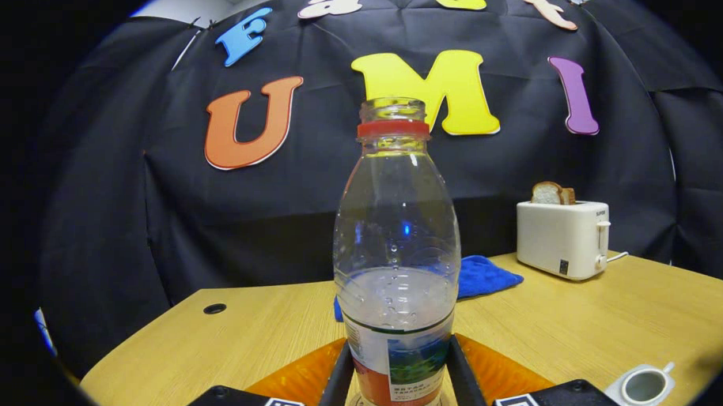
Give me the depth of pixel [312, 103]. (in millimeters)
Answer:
Roughly 572 millimeters.
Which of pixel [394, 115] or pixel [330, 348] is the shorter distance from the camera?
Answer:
Pixel [394, 115].
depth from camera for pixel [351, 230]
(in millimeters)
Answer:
Roughly 95 millimeters.
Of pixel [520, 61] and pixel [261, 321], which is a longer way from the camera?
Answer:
Pixel [520, 61].
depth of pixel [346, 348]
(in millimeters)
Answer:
Roughly 117 millimeters.
